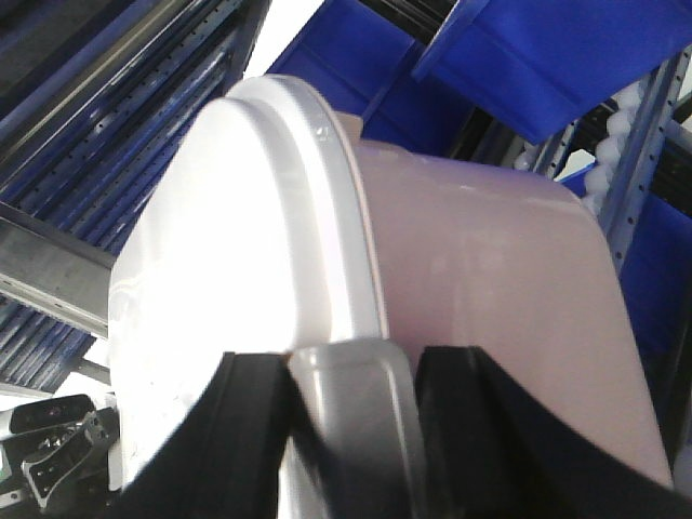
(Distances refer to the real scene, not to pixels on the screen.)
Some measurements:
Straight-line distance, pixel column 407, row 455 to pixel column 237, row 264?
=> 7.0 cm.
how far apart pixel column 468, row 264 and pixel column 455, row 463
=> 8.5 cm.
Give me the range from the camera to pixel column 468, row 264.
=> 15.7 cm.
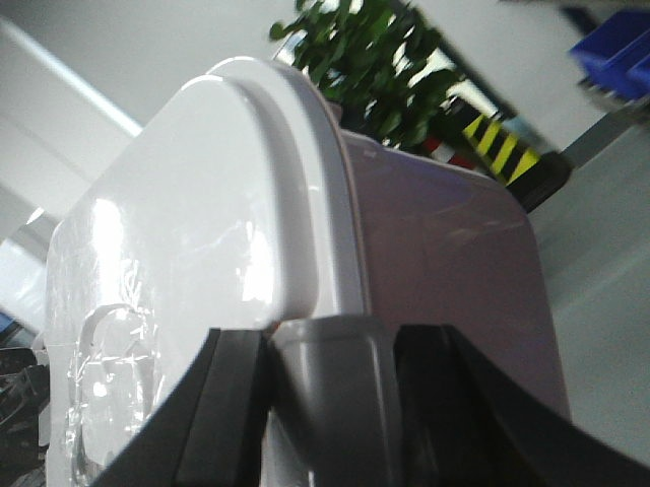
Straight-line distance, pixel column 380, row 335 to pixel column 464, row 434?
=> 3.3 cm.
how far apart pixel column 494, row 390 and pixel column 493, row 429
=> 1.0 cm.
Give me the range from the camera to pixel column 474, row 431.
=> 8.0 cm.
